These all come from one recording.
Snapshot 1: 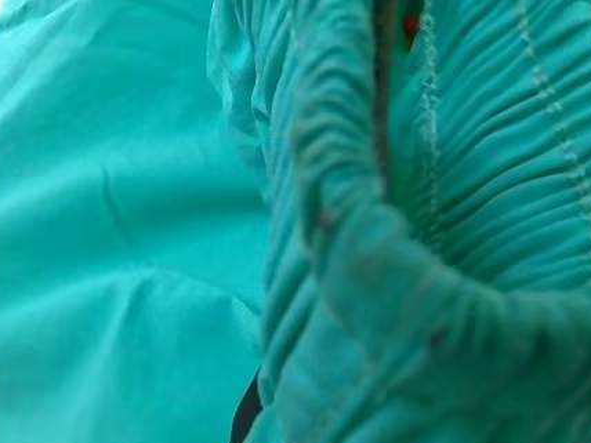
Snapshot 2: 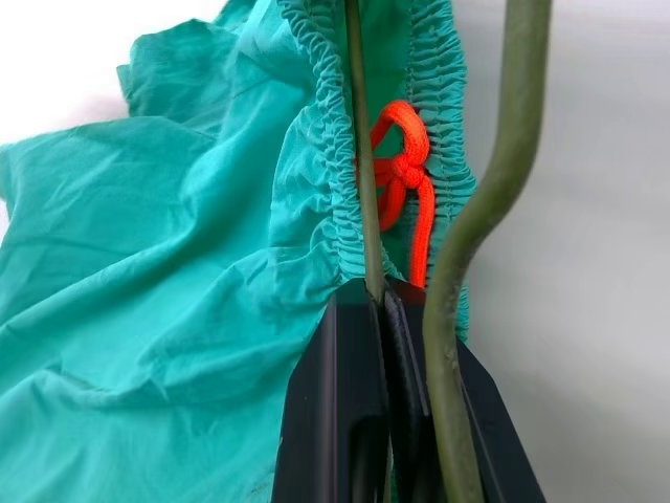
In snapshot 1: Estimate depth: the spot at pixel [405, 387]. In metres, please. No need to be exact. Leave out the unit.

0.06

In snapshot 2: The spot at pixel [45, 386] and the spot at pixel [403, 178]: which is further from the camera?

spot at pixel [45, 386]

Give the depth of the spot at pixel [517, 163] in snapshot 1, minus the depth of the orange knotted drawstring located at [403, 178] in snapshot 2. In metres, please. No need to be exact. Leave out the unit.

-0.04

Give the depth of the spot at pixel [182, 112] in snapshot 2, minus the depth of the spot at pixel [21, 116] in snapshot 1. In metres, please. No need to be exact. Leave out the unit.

0.07

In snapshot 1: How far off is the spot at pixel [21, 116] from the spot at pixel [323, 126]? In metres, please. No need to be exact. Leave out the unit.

0.10

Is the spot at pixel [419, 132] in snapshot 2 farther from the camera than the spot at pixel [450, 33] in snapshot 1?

Yes.

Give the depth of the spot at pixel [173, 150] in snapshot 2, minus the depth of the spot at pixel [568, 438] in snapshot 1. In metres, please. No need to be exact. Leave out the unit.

0.13

